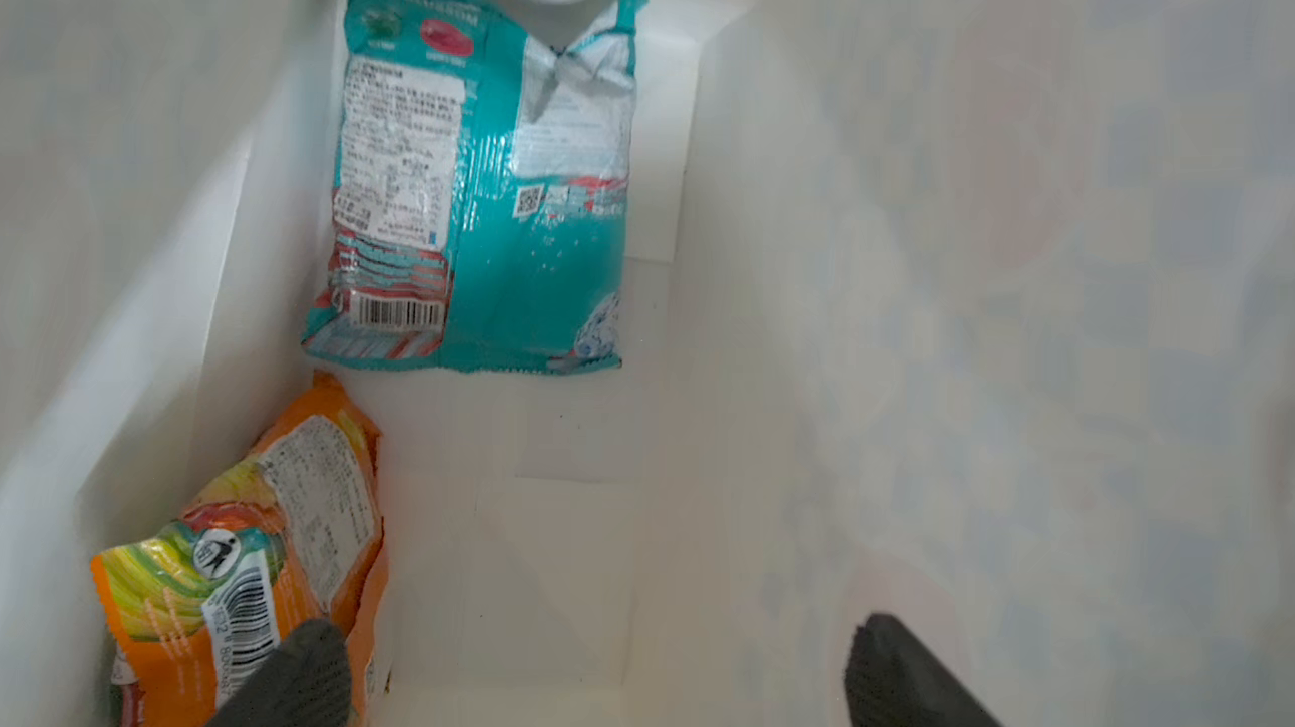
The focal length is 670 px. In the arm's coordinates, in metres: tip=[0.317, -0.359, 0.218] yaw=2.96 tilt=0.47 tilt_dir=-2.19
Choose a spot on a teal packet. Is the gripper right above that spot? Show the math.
Teal packet: at (485, 123)
Going straight down, the gripper lands at: (490, 382)
Offset right in the picture ≈ -0.004 m
Offset up in the picture ≈ 0.096 m
Picture right, in the arm's axes = (cos(yaw), sin(yaw)) = (cos(2.96), sin(2.96)) = (-0.984, 0.181)
Picture up, in the arm's axes = (-sin(yaw), cos(yaw)) = (-0.181, -0.984)
Move = offset right × picture right + offset up × picture up = -0.004 × (-0.984, 0.181) + 0.096 × (-0.181, -0.984) = (-0.013, -0.095) m
Target = tip + move = (0.317, -0.359) + (-0.013, -0.095) = (0.304, -0.454) m
Length of the move = √((-0.013)² + (-0.095)²) = 0.096 m
Lined up (within 0.02 m)? 0.096 ≥ 0.02, so no
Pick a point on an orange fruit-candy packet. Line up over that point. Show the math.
Orange fruit-candy packet: at (265, 558)
Going straight down, the gripper lands at: (490, 382)
Offset right in the picture ≈ -0.065 m
Offset up in the picture ≈ -0.018 m
Picture right, in the arm's axes = (cos(yaw), sin(yaw)) = (cos(2.96), sin(2.96)) = (-0.984, 0.181)
Picture up, in the arm's axes = (-sin(yaw), cos(yaw)) = (-0.181, -0.984)
Move = offset right × picture right + offset up × picture up = -0.065 × (-0.984, 0.181) + (-0.018) × (-0.181, -0.984) = (0.067, 0.006) m
Target = tip + move = (0.317, -0.359) + (0.067, 0.006) = (0.384, -0.353) m
Length of the move = √(0.067² + 0.006²) = 0.067 m
Lined up before moving (within 0.02 m)? 0.067 ≥ 0.02, so no
